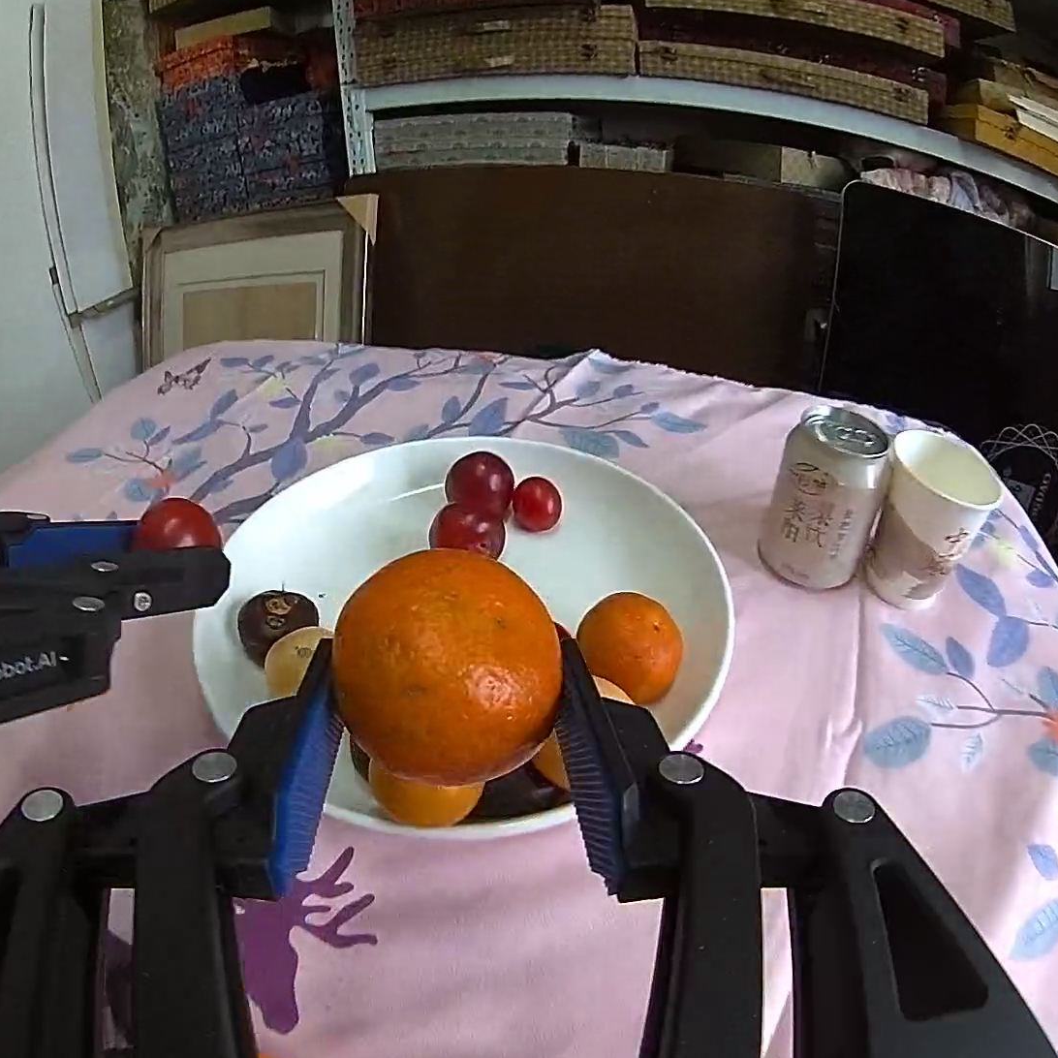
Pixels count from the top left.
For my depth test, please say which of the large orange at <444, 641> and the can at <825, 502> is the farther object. can
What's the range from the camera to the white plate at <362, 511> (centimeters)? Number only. 35.8
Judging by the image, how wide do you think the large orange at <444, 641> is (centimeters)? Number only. 4.1
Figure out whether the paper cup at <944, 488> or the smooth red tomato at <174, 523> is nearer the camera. smooth red tomato
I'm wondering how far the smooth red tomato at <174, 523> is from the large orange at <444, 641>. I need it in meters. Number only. 0.112
